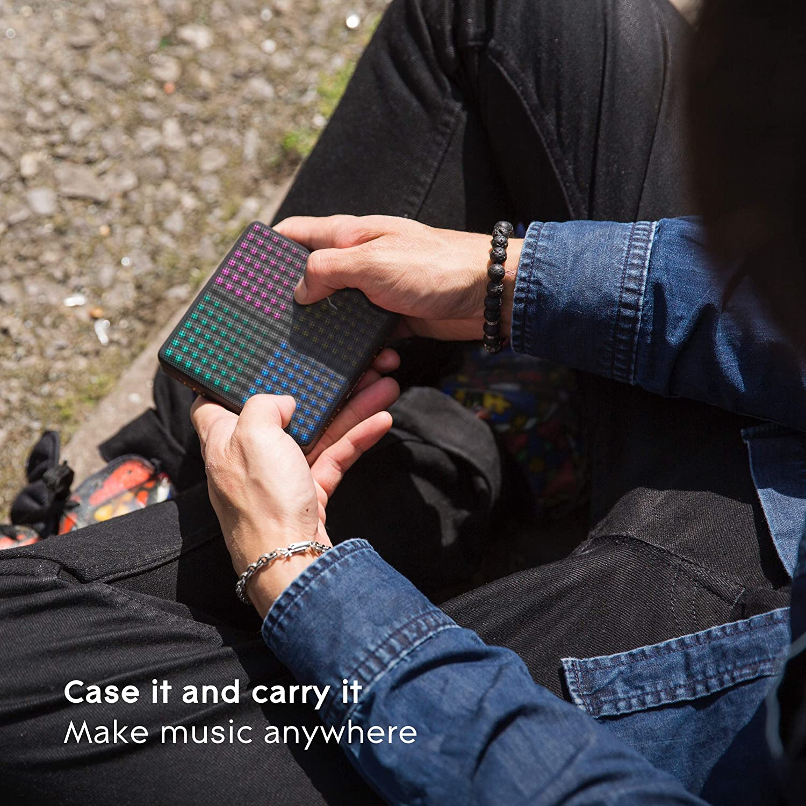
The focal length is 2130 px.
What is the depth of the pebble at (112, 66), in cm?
133.0
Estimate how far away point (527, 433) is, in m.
1.194
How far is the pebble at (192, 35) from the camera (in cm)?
134.2
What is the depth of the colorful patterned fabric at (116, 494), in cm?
117.8
